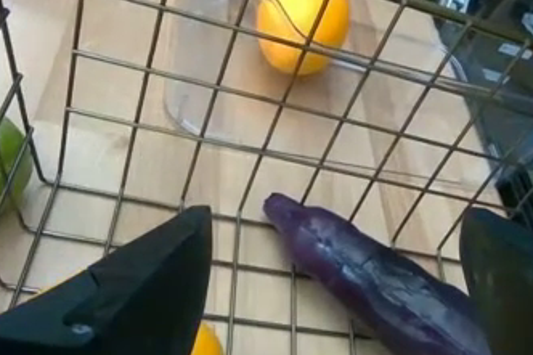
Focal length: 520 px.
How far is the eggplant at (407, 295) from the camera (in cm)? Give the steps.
Physical size ~ 3.6 cm
Opposite edges: (374, 332), (428, 273)
Size in the image = sqrt((428 - 374)**2 + (332 - 273)**2) = 80 px
Depth = focal length * physical size / size in the image = 520 * 3.6 / 80 = 23.4 cm
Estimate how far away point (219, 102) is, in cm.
30.0
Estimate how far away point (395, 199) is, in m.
0.304
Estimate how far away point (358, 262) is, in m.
0.236
